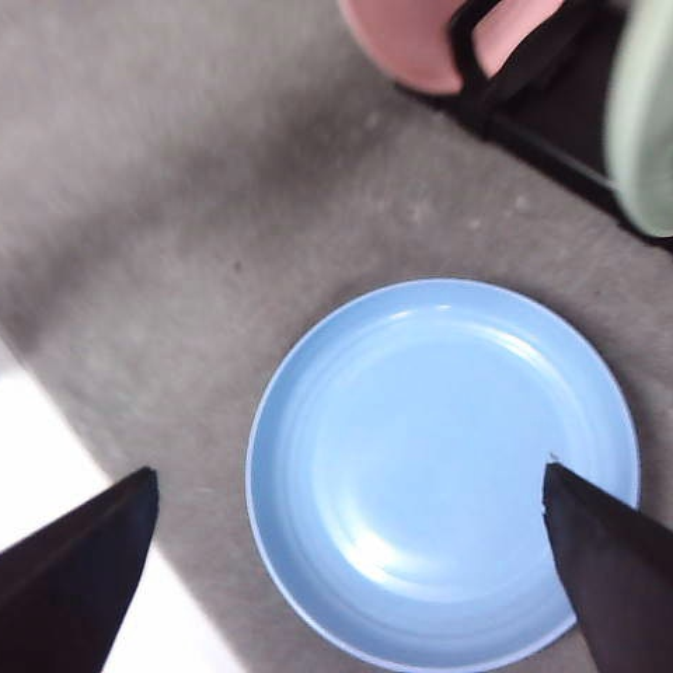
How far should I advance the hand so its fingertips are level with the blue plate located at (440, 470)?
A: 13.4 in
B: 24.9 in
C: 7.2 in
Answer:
C: 7.2 in
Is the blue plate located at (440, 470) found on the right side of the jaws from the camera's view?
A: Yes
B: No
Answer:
A: Yes
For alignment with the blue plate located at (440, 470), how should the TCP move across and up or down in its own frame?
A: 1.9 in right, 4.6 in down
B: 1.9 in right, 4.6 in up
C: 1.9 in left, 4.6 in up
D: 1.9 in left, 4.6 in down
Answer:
A: 1.9 in right, 4.6 in down
